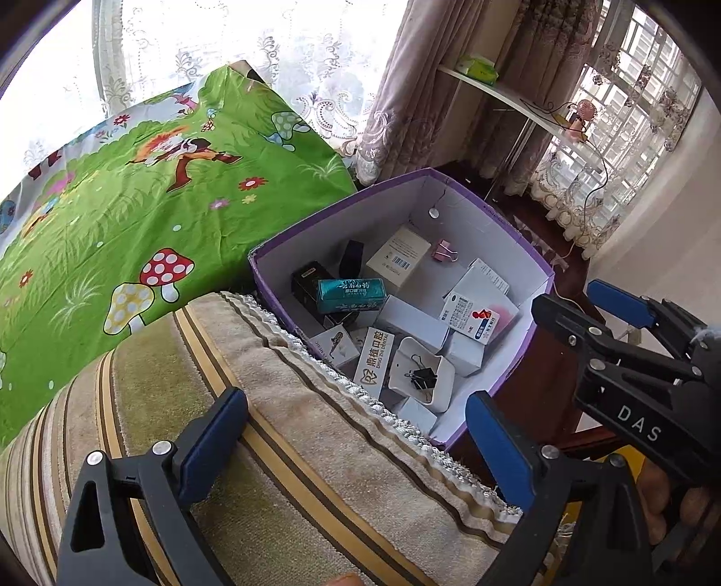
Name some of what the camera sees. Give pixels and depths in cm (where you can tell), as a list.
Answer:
- green cartoon sheet (113, 217)
- teal carton (352, 295): 28.5 cm
- striped cushion (280, 473): 8.5 cm
- black binder clip (422, 374): 29.6 cm
- purple box (271, 289)

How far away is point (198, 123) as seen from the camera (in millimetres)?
388

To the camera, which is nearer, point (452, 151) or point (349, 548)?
point (349, 548)

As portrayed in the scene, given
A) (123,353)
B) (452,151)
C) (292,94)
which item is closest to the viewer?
(123,353)

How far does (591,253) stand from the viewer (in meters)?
1.20

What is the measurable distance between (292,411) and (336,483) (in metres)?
0.04

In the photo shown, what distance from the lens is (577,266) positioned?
4.305 ft

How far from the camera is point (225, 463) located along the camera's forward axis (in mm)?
82

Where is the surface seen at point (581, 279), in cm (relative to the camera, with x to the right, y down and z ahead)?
(136.7, -19.6, 126.1)

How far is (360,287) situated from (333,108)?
889 millimetres

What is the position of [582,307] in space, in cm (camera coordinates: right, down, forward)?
(125.1, -2.5, 115.0)

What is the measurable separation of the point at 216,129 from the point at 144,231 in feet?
0.87

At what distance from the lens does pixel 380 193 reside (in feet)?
1.08

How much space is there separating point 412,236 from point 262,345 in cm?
28.3

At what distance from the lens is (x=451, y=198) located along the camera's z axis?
1.237 ft

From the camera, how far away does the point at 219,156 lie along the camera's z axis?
0.33 metres

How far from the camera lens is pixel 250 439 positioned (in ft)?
0.31

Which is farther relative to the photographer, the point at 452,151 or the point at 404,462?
the point at 452,151
